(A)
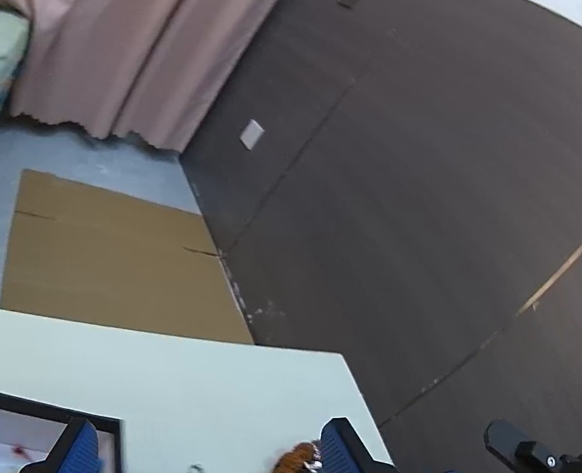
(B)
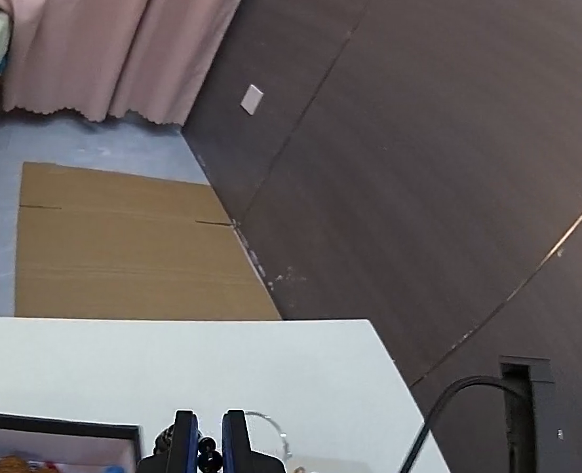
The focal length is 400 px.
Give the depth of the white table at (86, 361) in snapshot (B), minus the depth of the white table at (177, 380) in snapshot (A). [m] -0.058
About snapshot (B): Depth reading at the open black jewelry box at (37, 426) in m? 0.143
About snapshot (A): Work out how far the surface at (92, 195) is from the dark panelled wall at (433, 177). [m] 0.995
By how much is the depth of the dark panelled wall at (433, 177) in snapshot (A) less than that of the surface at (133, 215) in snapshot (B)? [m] 0.272
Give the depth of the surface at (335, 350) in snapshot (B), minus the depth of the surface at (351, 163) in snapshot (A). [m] -0.631
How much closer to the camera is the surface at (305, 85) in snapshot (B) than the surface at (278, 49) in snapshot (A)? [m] 0.269
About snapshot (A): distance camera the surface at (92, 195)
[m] 1.178
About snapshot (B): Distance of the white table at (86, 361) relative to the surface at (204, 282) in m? 0.813
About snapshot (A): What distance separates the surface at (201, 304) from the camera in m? 1.091
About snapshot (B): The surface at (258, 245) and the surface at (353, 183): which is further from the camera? surface at (258, 245)
